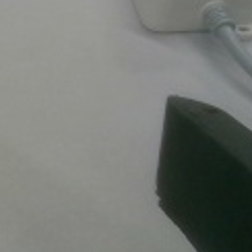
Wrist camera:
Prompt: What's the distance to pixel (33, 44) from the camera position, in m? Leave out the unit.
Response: 0.254

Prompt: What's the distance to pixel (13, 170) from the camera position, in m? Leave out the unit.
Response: 0.198

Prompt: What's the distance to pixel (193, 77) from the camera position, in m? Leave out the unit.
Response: 0.253

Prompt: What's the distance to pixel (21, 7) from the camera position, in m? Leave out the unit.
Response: 0.275

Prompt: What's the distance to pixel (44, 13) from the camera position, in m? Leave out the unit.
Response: 0.273

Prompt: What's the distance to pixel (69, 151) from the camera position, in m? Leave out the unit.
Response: 0.210

